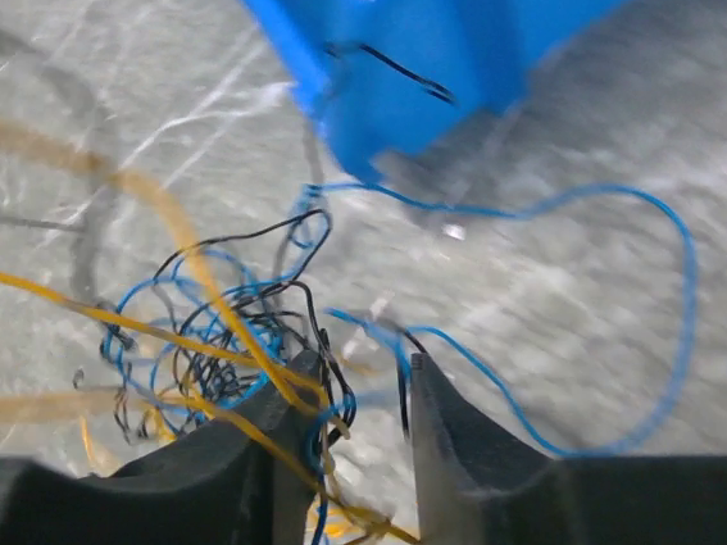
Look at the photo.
1. Which way must you shift to be aligned with the blue bin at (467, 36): left or right? Tell me briefly.
My answer: right.
2. Distance the end effector must still advance to come level with the blue bin? Use centimetres. Answer in a sentence.
It's 9.5 centimetres.
